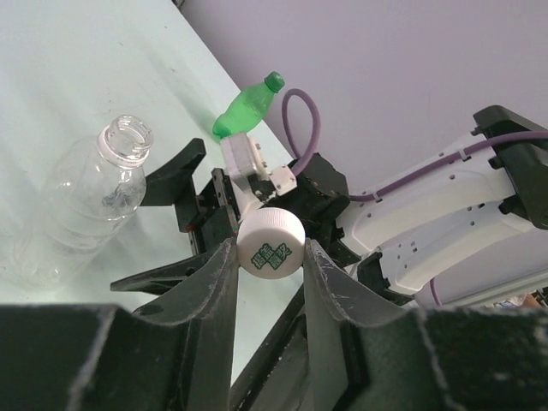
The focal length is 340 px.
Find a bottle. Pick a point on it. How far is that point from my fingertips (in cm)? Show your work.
Where the fingertips would meet: at (272, 247), depth ≈ 14.9 cm
Bottle: at (250, 106), depth ≈ 57.6 cm
Ahead = object depth − fingertip depth = 57.6 − 14.9 = 42.7 cm
Right of the fingertips ≈ -4.4 cm
Down from the fingertips ≈ -19.2 cm
Total distance = √(ahead² + right² + down²) = √(42.7² + (-4.4)² + (-19.2)²) = 47.0 cm
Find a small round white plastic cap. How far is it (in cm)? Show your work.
Position in the image: (271, 235)
Edges: (271, 208), (271, 278)
Size in pixels = 278 − 208 = 70 px
Actual size ≈ 3.0 cm
Depth = focal length × actual size / size in pixels = 340 × 3.0 / 70 = 14.6 cm
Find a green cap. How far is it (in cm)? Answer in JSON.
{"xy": [275, 81], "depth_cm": 54.7}
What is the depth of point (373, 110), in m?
0.74
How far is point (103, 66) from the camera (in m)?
0.52
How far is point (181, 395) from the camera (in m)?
0.07
